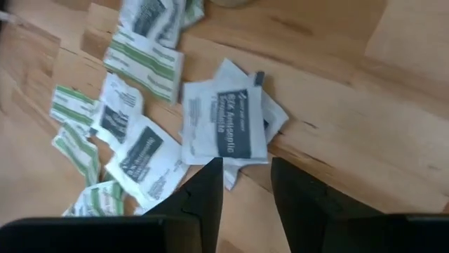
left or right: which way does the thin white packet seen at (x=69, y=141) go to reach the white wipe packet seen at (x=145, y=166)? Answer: right
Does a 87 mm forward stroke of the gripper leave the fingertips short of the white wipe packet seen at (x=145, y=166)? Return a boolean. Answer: false
